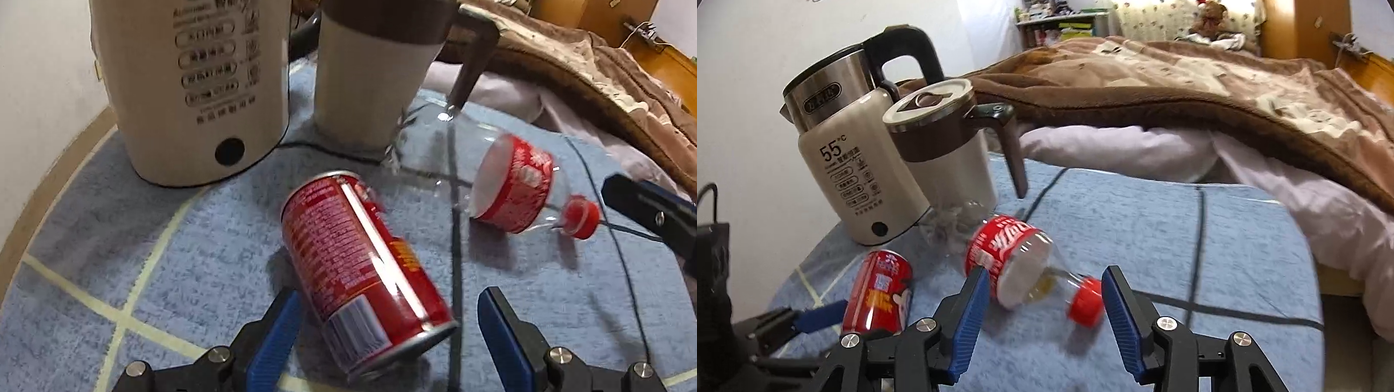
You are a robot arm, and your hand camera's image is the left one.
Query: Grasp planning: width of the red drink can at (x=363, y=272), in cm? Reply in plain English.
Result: The breadth of the red drink can at (x=363, y=272) is about 4.6 cm.
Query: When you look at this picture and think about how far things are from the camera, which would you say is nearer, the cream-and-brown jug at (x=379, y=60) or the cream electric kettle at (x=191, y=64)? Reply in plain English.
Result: Between the cream electric kettle at (x=191, y=64) and the cream-and-brown jug at (x=379, y=60), the nearer to the camera turns out to be the cream electric kettle.
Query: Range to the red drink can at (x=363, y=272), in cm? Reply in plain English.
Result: Along the camera's viewing axis, the red drink can at (x=363, y=272) is 10.8 cm out.
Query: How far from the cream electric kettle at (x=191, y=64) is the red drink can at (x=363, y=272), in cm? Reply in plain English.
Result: Going straight from the red drink can at (x=363, y=272) to the cream electric kettle at (x=191, y=64) covers 13.1 cm.
